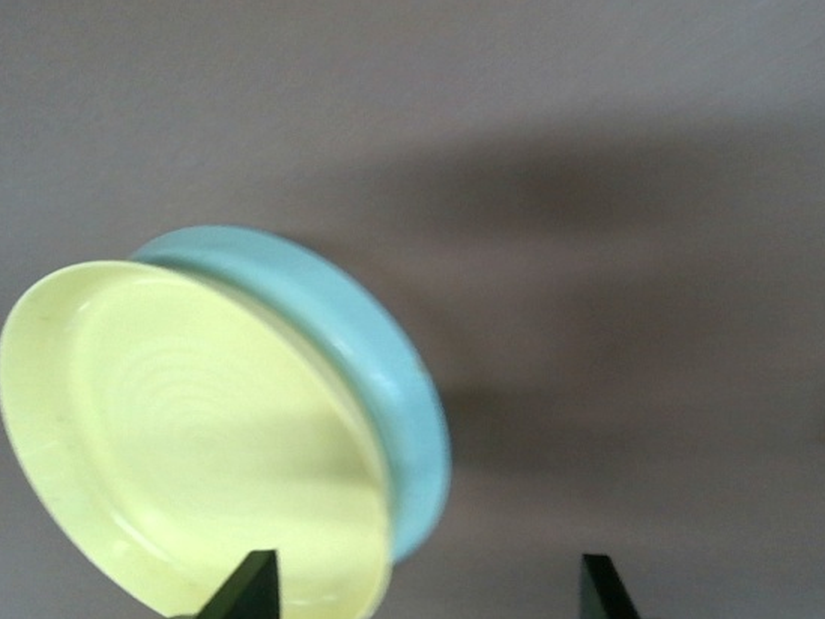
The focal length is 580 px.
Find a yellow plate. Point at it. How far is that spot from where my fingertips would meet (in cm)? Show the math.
Where the fingertips would meet: pixel (434, 571), depth ≈ 16.4 cm
Yellow plate: pixel (187, 436), depth ≈ 23.3 cm
Forward = object depth - fingertip depth = 23.3 - 16.4 = 6.9 cm
Right of the fingertips ≈ -10.4 cm
Down from the fingertips ≈ -2.9 cm
Distance = √(forward² + right² + down²) = √(6.9² + (-10.4)² + (-2.9)²) = 12.8 cm
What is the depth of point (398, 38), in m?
0.185
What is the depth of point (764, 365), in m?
0.192
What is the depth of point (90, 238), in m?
0.253
